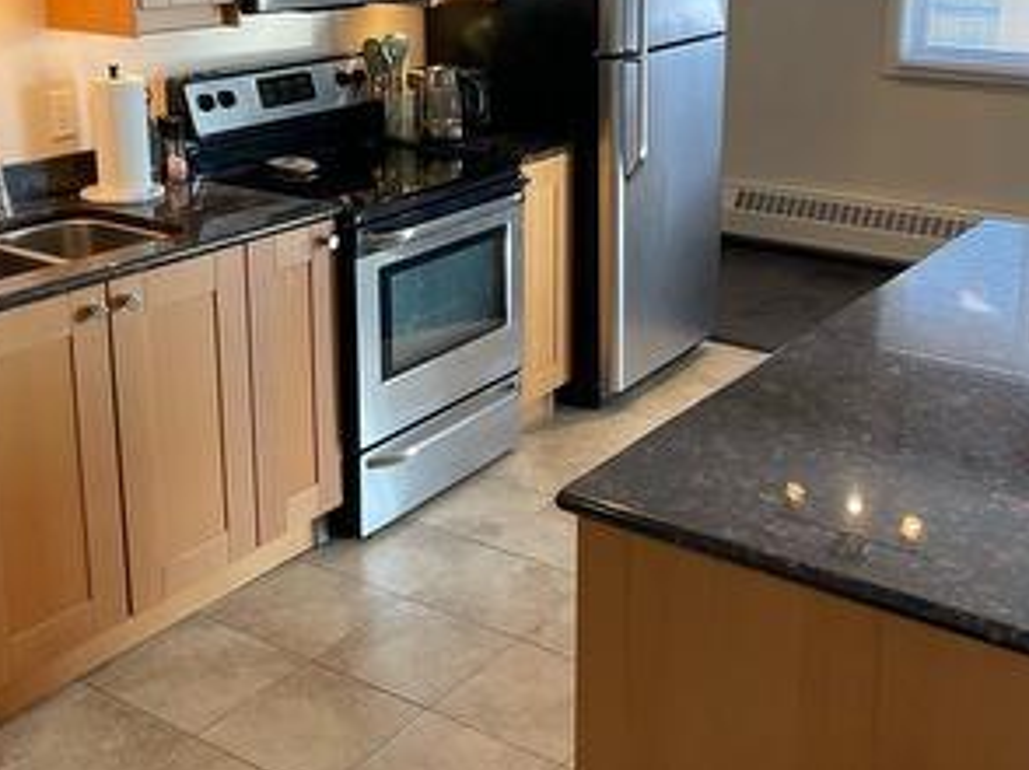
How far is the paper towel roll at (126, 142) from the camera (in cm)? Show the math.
Opposite edges: (118, 63), (117, 205)
Actual span: about 33.9 cm
Span in the image = sqrt((118 - 117)^2 + (205 - 63)^2) = 142 px
Focal length: about 1290 px
Distance from the camera = focal length * actual span / span in the image = 1290 * 33.9 / 142 = 308.0 cm
